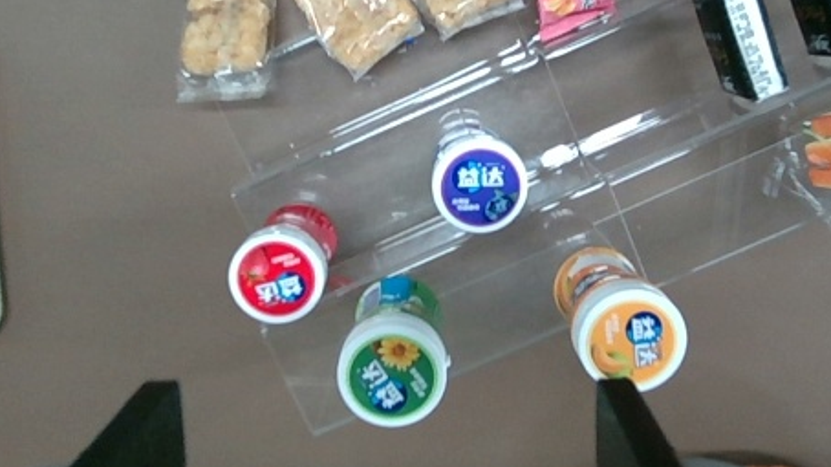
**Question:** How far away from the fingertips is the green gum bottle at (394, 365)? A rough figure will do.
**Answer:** 20 cm away.

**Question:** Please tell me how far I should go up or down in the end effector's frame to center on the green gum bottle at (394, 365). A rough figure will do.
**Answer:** Shift 8 cm down.

